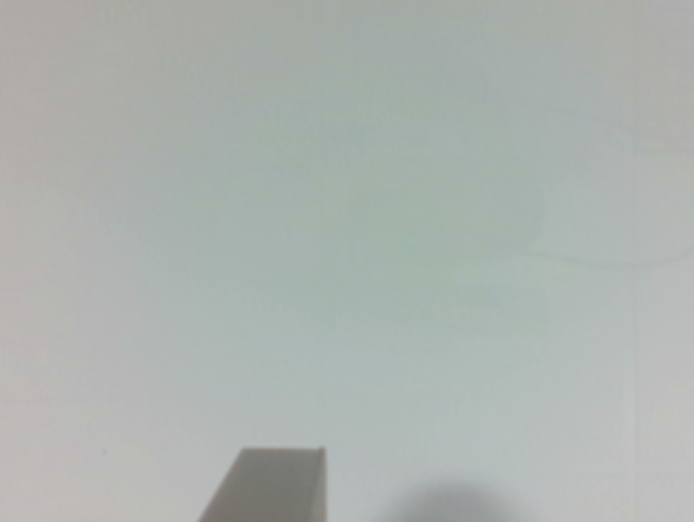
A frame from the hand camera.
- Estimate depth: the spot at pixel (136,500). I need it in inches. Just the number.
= 13.7
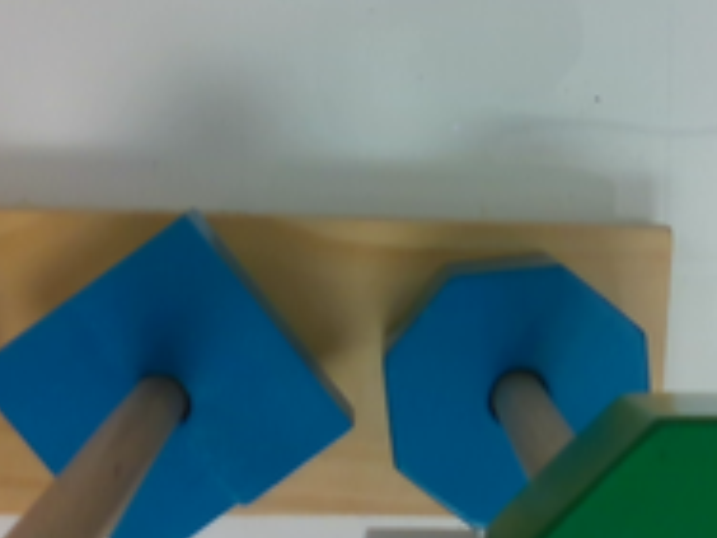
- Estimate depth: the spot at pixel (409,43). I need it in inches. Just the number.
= 13.4
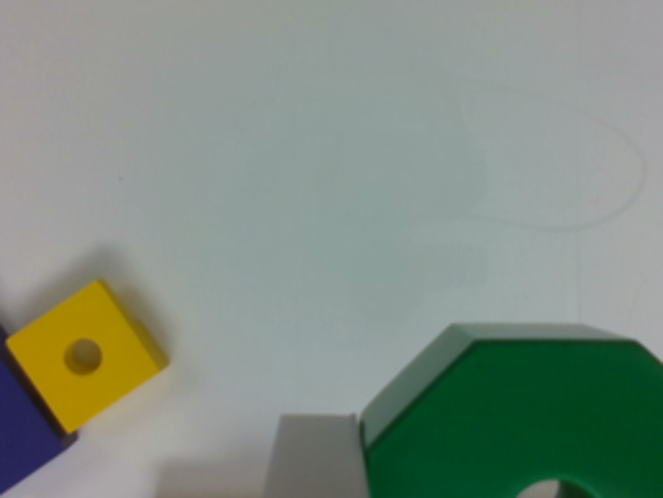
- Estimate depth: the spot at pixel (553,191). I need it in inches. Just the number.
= 14.3
